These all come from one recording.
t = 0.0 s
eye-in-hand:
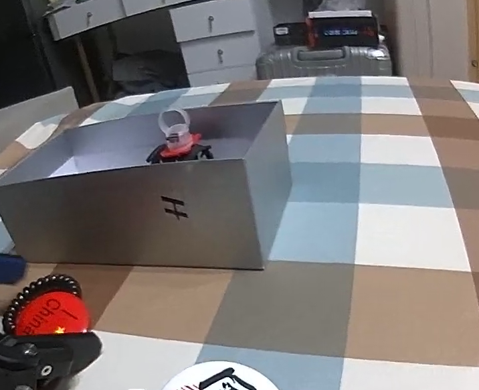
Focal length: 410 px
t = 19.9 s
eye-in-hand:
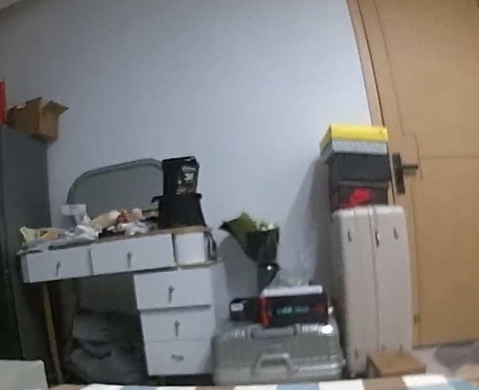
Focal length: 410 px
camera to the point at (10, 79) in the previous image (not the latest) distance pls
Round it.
193 cm
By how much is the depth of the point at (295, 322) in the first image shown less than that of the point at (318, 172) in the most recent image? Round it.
197 cm
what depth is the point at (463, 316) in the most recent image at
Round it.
197 cm
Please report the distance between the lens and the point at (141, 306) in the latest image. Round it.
172 cm
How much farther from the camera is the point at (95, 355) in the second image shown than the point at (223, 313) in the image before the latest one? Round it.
163 cm
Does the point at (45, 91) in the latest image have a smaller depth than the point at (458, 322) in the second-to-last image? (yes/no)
no
